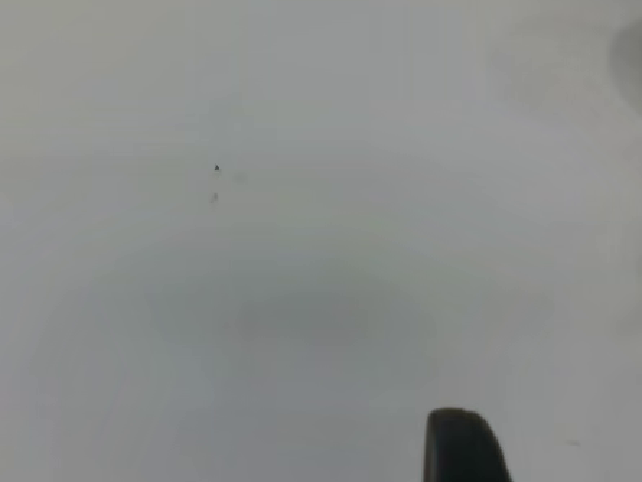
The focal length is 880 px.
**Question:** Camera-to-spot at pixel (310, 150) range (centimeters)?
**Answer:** About 58.1 cm

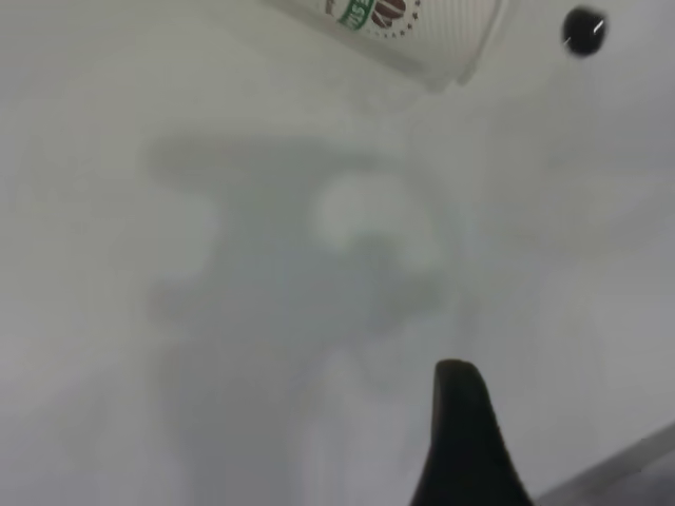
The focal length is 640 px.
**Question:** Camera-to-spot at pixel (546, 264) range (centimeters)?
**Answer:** About 38.7 cm

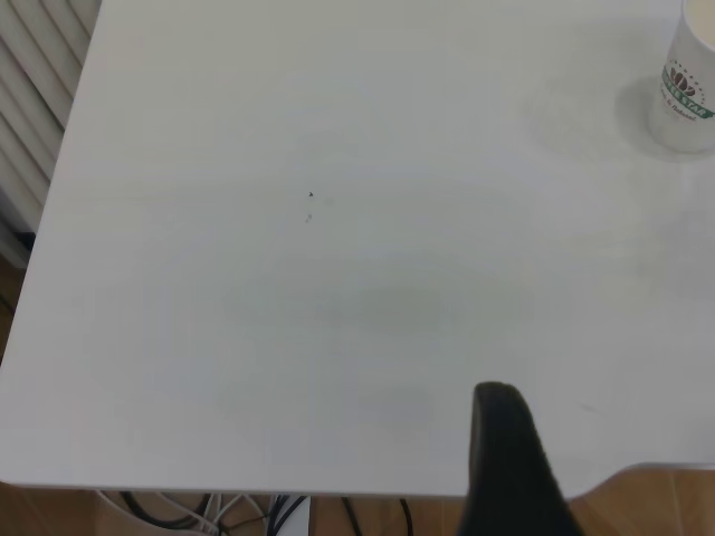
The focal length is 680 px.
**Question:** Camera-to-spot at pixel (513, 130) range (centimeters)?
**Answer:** About 59.3 cm

